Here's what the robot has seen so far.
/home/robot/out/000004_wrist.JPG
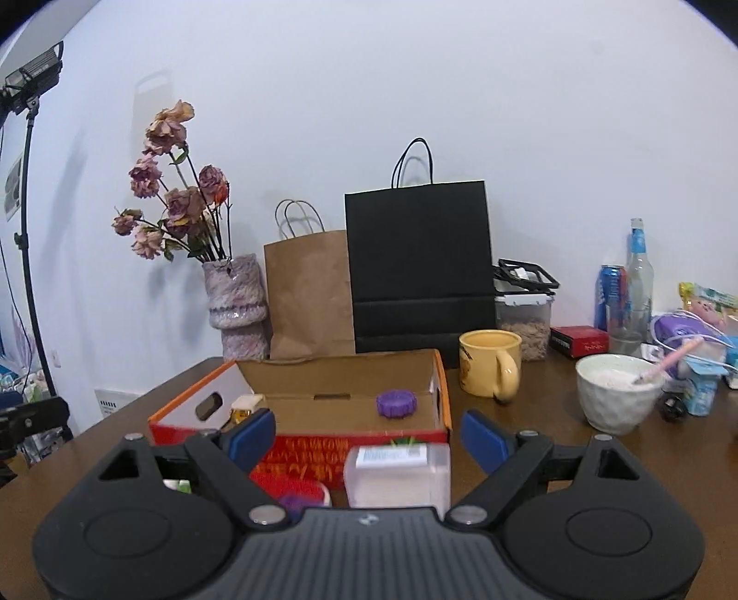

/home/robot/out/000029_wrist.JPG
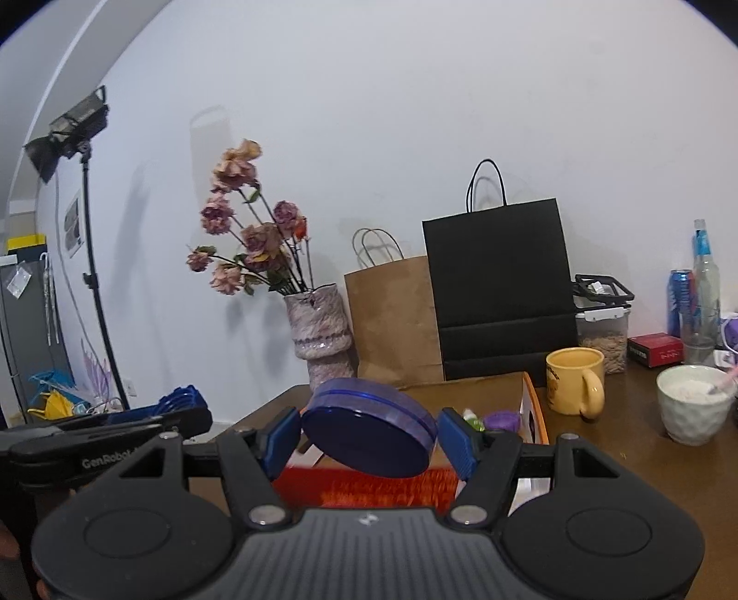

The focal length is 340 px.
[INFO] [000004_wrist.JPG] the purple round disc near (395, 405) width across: 55 millimetres.
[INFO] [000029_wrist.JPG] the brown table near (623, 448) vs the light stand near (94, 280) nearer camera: The brown table.
